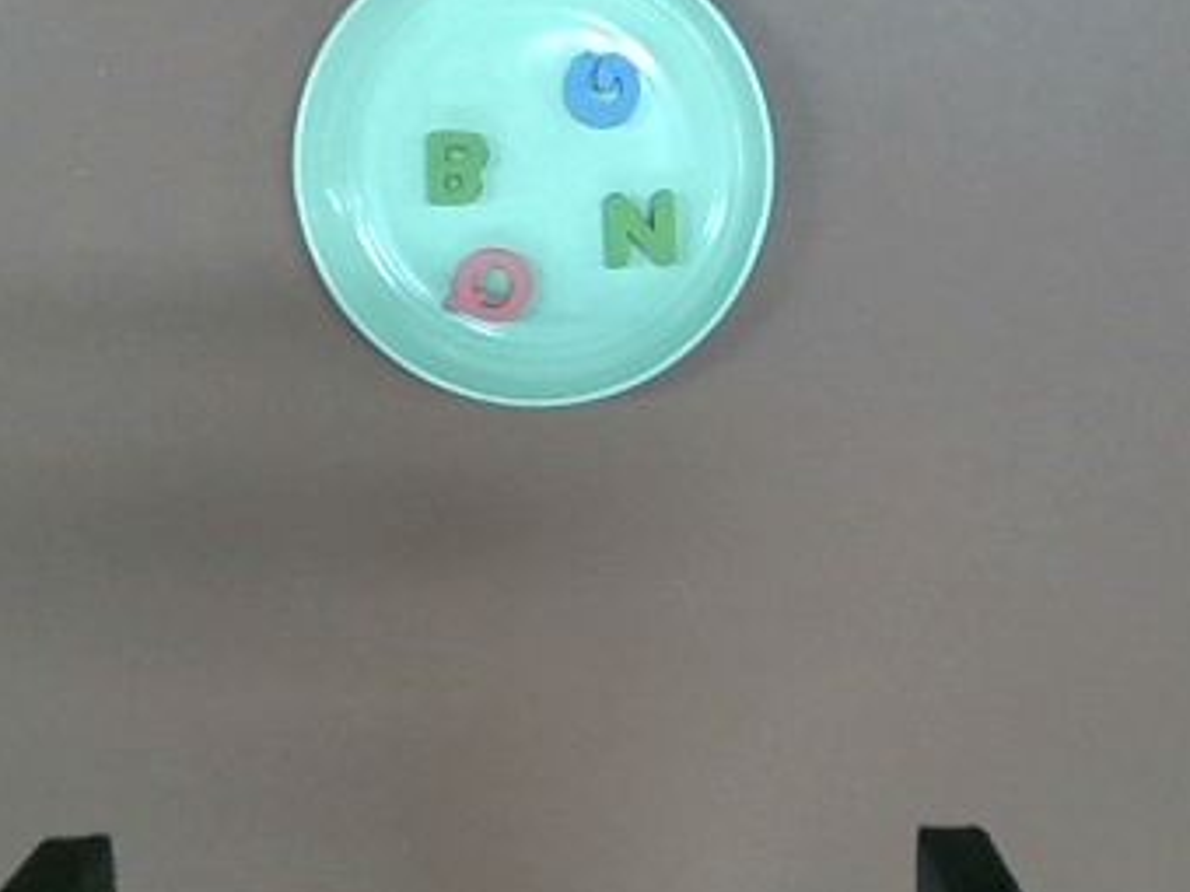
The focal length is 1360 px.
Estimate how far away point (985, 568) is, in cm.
61.1
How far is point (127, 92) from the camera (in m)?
0.584
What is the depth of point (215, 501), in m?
0.620
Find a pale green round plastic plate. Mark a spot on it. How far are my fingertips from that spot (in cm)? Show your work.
Where the fingertips would meet: at (517, 855), depth: about 16.4 cm
Pale green round plastic plate: at (533, 127), depth: about 57.8 cm
Forward = object depth - fingertip depth = 57.8 - 16.4 = 41.4 cm
Right of the fingertips: about -2.0 cm
Down from the fingertips: about -16.0 cm
Distance = sqrt(forward^2 + right^2 + down^2) = sqrt(41.4^2 + (-2.0)^2 + (-16.0)^2) = 44.4 cm
